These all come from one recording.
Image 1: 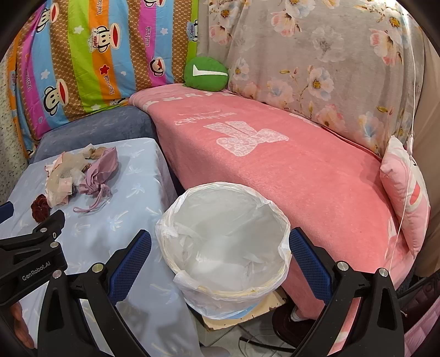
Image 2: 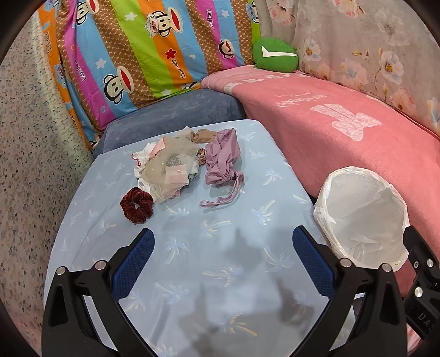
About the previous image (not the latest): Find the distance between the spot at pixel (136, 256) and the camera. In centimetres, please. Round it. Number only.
9
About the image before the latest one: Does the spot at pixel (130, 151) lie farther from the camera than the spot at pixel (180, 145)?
no
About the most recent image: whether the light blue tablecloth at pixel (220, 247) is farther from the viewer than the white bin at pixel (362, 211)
no
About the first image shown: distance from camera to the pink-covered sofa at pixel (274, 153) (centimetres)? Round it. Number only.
48
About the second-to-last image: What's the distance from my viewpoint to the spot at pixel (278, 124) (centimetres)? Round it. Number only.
69
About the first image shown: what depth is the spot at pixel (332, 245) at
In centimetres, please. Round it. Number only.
27
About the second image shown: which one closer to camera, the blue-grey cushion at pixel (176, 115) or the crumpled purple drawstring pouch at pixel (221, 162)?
crumpled purple drawstring pouch
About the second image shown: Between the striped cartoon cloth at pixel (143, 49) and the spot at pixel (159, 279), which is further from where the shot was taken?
striped cartoon cloth at pixel (143, 49)
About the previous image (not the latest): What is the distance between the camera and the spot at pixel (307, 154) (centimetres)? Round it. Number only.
51
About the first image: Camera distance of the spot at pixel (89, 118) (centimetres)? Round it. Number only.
78
